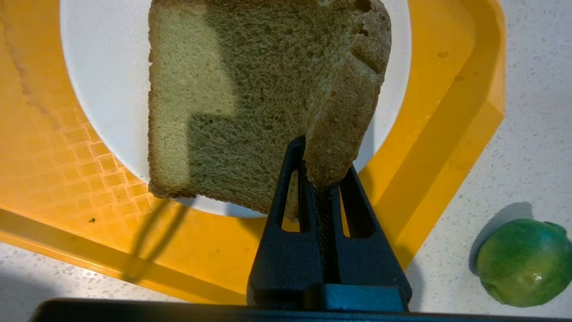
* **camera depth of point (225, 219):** 20.9 centimeters
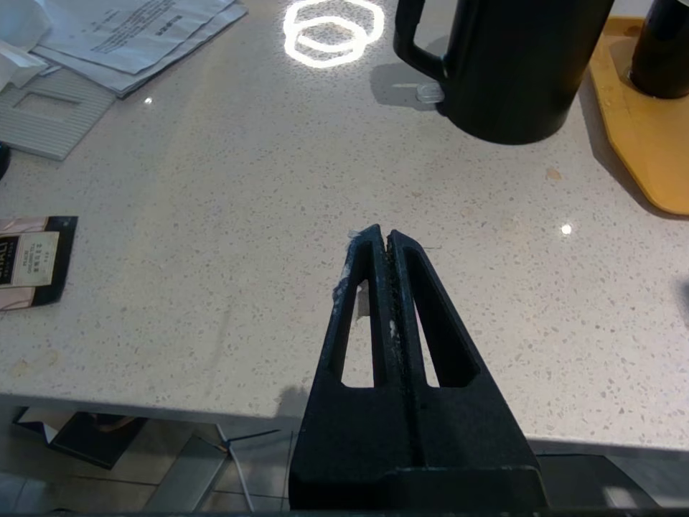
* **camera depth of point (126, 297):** 36.6 centimeters
